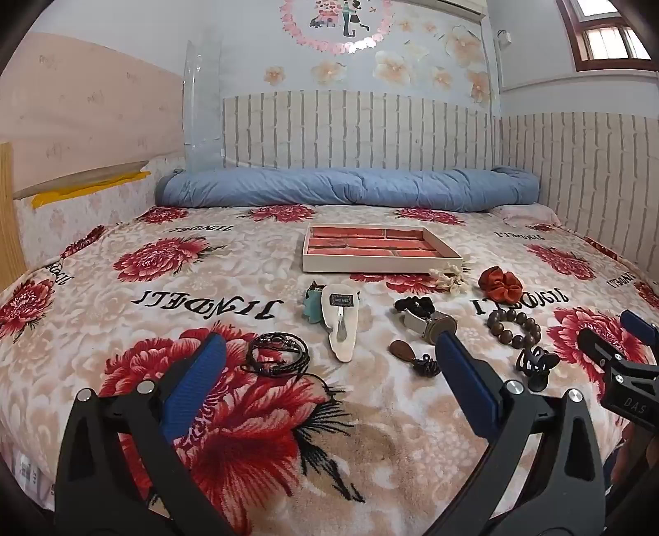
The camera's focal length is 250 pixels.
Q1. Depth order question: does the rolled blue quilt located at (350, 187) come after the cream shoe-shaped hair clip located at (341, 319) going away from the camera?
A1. Yes

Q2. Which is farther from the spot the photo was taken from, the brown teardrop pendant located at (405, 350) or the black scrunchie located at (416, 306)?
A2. black scrunchie

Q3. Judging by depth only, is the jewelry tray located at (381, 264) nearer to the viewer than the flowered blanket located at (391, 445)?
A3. No

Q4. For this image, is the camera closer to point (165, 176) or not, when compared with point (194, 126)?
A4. Yes

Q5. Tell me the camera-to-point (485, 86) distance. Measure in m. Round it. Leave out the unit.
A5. 1.17

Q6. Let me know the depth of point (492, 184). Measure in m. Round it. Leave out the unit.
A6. 1.02

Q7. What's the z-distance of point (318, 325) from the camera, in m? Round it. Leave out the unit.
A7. 0.33

